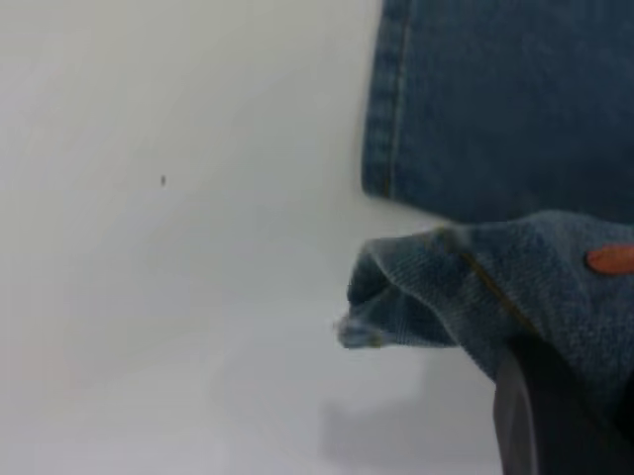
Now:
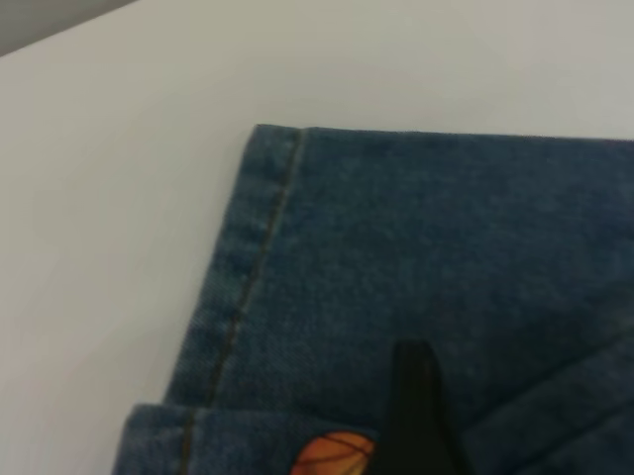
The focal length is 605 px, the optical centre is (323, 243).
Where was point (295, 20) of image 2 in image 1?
out of view
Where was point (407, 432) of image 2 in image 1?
on the gripper
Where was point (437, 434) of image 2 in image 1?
on the gripper
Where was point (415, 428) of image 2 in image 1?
on the gripper
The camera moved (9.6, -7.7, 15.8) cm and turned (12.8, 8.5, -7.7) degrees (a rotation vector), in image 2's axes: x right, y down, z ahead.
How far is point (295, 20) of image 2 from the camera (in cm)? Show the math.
Match in image 1: out of view, so can't triangulate
Depth by eye ~ 26.3 cm
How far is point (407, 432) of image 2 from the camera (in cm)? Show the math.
Match in image 1: it moves with the camera, so can't triangulate
Depth by eye ~ 9.1 cm
